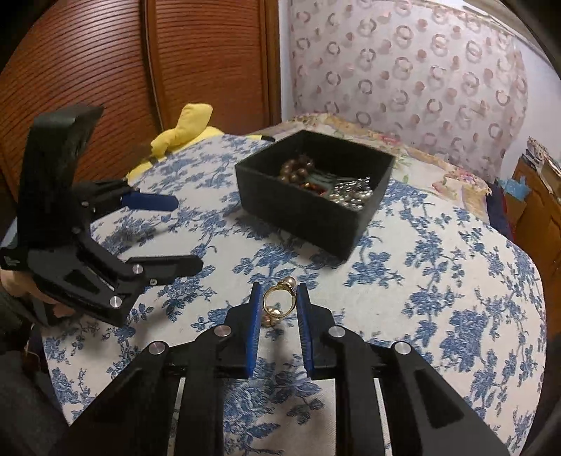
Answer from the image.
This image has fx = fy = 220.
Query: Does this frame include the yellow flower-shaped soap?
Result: no
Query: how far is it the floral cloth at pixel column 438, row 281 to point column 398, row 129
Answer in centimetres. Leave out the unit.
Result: 198.6
